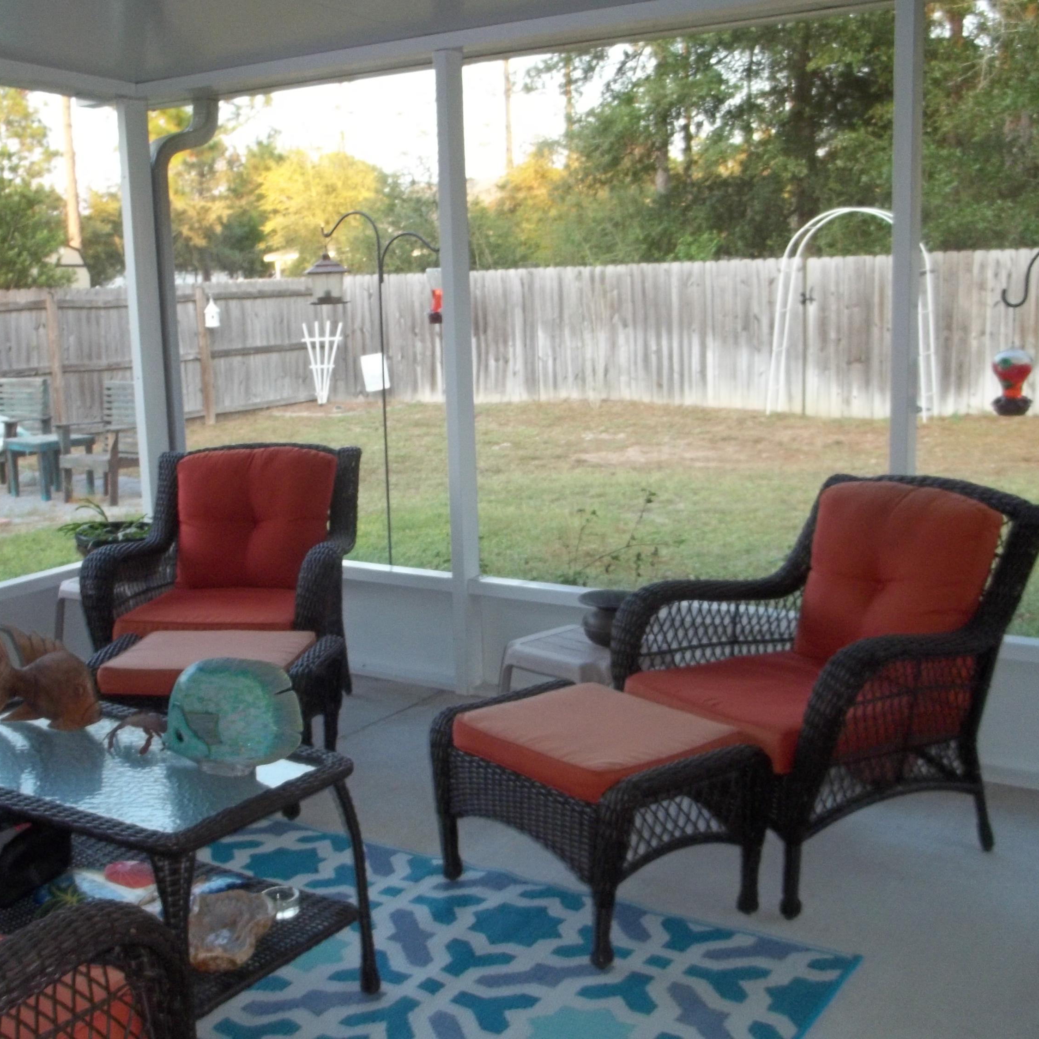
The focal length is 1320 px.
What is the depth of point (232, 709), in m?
2.639
